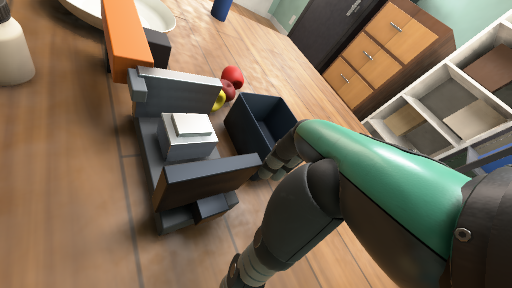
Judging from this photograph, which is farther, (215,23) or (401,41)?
(401,41)

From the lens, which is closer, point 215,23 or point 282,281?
point 282,281

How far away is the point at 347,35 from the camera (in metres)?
2.34

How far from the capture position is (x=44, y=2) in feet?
1.20

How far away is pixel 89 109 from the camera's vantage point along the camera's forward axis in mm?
287

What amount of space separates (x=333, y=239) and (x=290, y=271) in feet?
0.45

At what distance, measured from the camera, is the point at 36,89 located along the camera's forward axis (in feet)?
0.87

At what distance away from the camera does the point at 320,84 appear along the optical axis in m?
0.98

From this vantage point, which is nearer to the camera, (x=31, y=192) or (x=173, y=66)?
(x=31, y=192)

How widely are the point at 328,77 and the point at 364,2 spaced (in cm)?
87.5

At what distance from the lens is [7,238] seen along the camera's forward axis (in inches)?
6.95

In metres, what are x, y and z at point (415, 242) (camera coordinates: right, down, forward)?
(0.048, 0.030, 0.055)

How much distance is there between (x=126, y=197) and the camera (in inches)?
9.62

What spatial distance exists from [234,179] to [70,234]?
0.603 ft

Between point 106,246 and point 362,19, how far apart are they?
293.0cm

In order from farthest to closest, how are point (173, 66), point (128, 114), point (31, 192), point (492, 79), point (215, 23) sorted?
point (492, 79), point (215, 23), point (173, 66), point (128, 114), point (31, 192)

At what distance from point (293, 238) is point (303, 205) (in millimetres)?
21

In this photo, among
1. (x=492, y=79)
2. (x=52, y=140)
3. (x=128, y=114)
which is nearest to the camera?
(x=52, y=140)

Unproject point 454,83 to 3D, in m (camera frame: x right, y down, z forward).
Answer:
(2.374, -0.723, 2.214)

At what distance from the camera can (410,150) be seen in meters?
0.08

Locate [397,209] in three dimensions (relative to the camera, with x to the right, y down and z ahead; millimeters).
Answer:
(47, 22, 61)

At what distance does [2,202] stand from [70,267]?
9.6cm

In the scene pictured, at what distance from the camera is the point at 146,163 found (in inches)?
10.12
